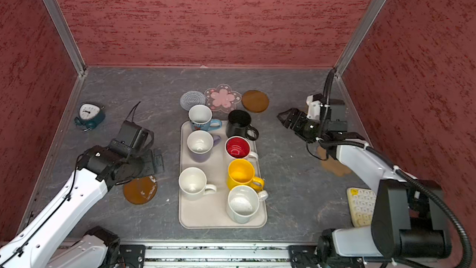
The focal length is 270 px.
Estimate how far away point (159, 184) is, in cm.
90.2
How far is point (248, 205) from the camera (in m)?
0.847
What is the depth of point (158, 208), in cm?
85.3
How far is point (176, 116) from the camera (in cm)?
108.8
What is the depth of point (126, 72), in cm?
122.9
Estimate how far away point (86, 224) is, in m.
0.828
